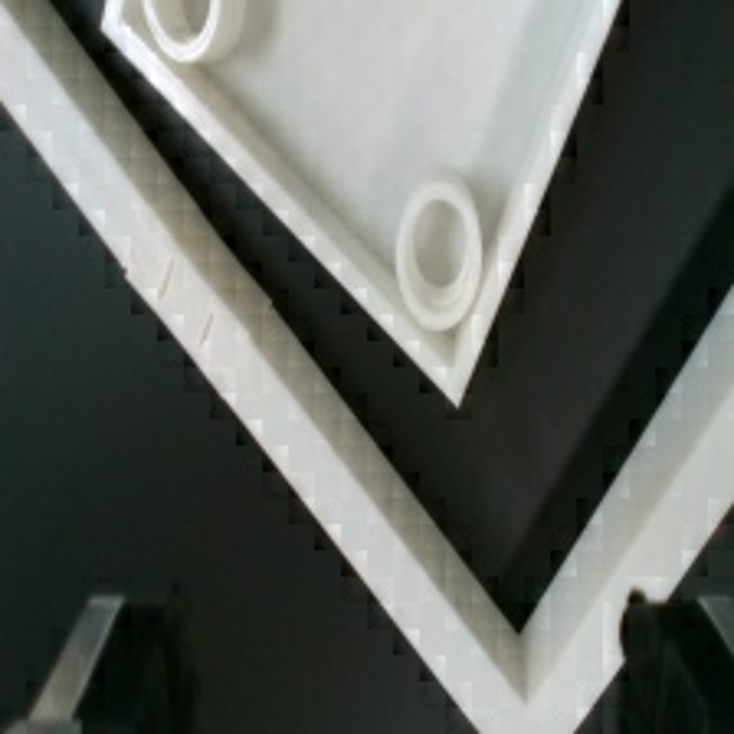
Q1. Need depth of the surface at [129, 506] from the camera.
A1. 27.3 cm.

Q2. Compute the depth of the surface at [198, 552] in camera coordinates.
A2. 27.2 cm.

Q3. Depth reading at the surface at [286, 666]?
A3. 27.7 cm.

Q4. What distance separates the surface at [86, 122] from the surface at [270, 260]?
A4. 7.9 cm.

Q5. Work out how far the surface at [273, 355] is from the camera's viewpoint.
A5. 22.2 cm.

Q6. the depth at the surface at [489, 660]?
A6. 22.5 cm.

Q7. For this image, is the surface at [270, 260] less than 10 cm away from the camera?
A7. No.

